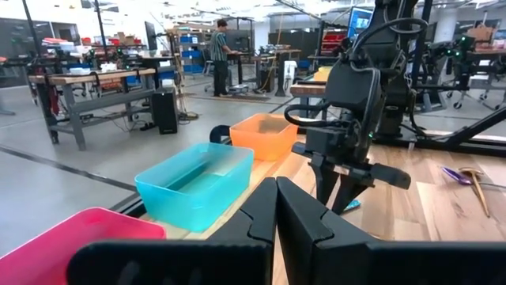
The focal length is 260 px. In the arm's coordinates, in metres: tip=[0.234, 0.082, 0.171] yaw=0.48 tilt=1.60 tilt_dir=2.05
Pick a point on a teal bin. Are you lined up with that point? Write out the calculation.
Teal bin: at (190, 186)
Going straight down, the gripper lands: below the picture
Offset right in the picture ~ -0.136 m
Offset up in the picture ~ 0.337 m
Picture right, in the arm's axes = (cos(yaw), sin(yaw)) = (cos(0.48), sin(0.48)) = (0.887, 0.462)
Picture up, in the arm's axes = (-sin(yaw), cos(yaw)) = (-0.462, 0.887)
Move = offset right * picture right + offset up * picture up = -0.136 * (0.887, 0.462) + 0.337 * (-0.462, 0.887) = (-0.276, 0.236) m
New position = tip + move = (0.234, 0.082) + (-0.276, 0.236) = (-0.042, 0.318) m
Length of the move = sqrt((-0.276)**2 + 0.236**2) = 0.363 m
Lined up (within 0.02 m)? 0.363 >= 0.02, so no
